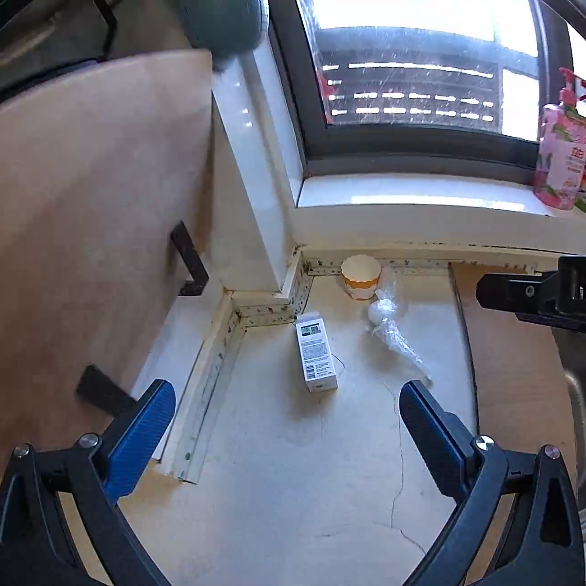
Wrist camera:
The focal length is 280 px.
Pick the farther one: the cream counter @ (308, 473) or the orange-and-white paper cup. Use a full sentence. Between the orange-and-white paper cup and the cream counter, the one that lies farther from the camera is the orange-and-white paper cup.
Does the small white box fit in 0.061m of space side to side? Yes
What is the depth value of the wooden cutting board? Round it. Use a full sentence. In camera coordinates, the wooden cutting board has a depth of 0.10m.
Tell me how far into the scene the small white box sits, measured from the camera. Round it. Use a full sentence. Along the camera's viewing axis, the small white box is 0.32m out.
